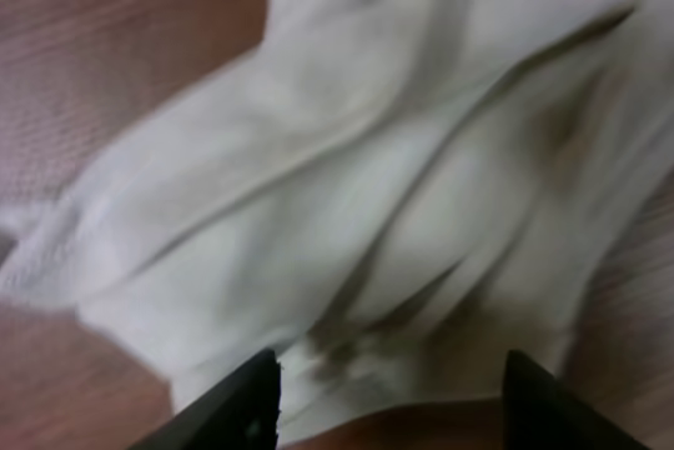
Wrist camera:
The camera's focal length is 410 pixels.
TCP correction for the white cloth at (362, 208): left by 0.008 m and up by 0.028 m
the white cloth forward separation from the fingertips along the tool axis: 0.030 m
